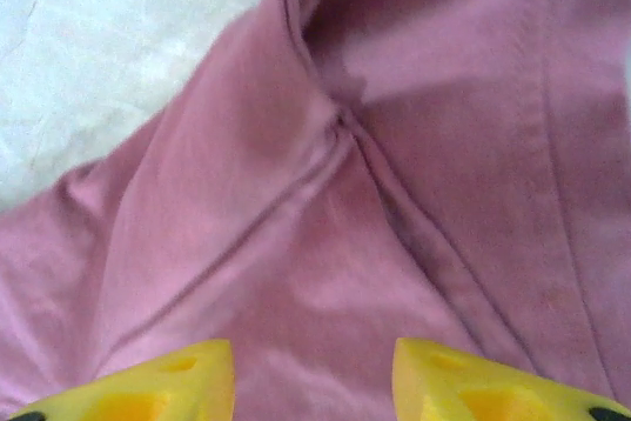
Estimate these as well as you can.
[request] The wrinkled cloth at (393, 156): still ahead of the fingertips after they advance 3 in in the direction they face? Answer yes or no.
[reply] No.
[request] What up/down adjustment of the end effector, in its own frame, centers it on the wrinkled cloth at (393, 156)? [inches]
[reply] 1.0 up
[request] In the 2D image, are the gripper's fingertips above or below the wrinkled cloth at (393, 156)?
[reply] Below.
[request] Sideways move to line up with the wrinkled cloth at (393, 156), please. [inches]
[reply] 0.8 right
